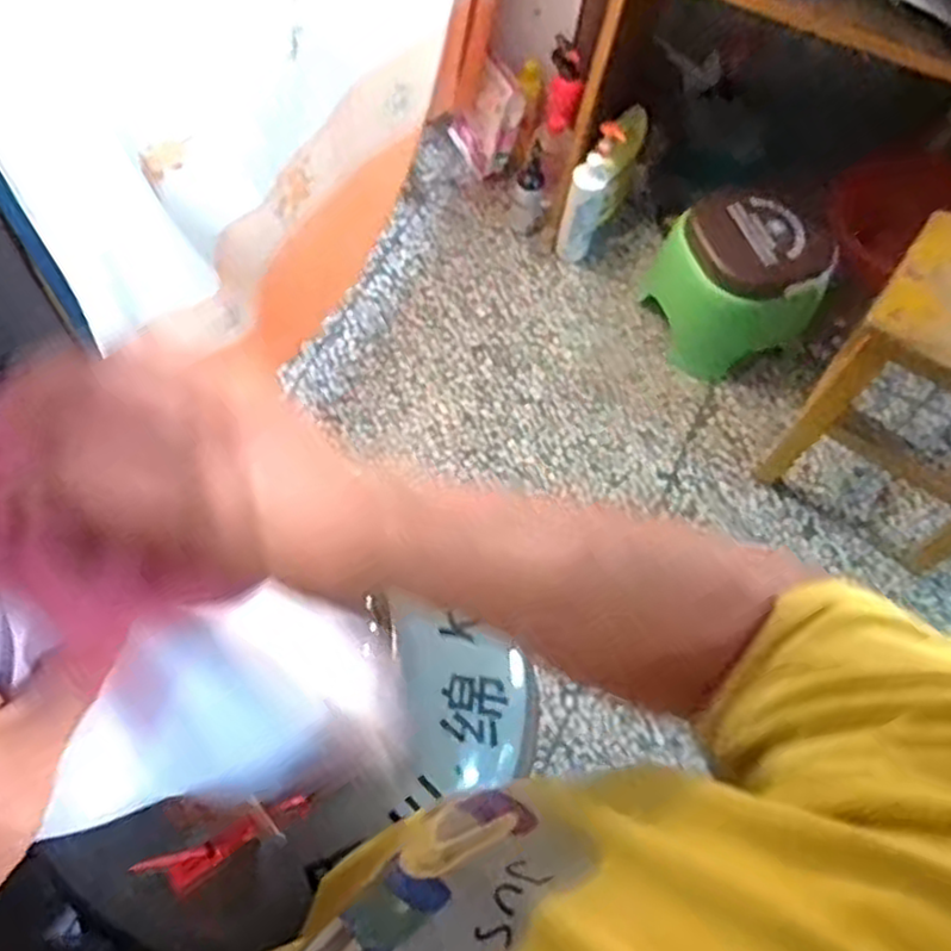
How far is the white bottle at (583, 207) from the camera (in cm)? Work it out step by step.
Opposite edges: (601, 154), (574, 264)
Real span ≈ 22.4 cm
Span in the image = √((601 - 574)² + (264 - 154)²) = 113 px
Focal length ≈ 850 px
Depth = focal length × real span / span in the image = 850 × 22.4 / 113 = 168.5 cm
